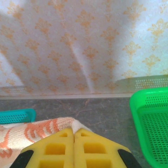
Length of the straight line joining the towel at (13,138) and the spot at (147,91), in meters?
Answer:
approximately 0.479 meters
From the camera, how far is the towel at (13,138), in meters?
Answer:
approximately 0.126 meters
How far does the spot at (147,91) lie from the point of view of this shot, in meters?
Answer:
approximately 0.503 meters
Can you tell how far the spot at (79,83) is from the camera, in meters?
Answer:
approximately 0.637 meters
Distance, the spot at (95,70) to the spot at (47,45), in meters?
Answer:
approximately 0.216 meters
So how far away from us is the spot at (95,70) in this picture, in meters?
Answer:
approximately 0.571 meters
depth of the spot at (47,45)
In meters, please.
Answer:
approximately 0.501 meters
